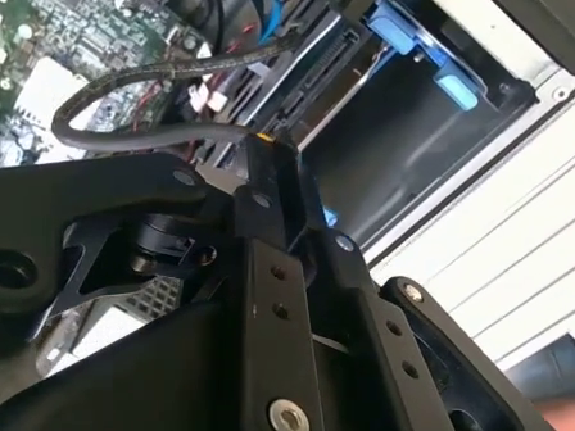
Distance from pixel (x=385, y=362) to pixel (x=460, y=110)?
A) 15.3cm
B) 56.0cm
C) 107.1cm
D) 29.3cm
A
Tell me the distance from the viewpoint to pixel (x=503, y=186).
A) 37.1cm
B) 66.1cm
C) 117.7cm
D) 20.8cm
A
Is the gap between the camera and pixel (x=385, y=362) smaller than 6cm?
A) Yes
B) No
B
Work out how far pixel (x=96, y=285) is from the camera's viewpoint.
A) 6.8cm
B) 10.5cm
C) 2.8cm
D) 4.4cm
B
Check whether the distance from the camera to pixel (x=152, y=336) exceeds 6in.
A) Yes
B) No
B
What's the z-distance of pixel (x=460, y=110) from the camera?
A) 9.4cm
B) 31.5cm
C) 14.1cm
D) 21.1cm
D
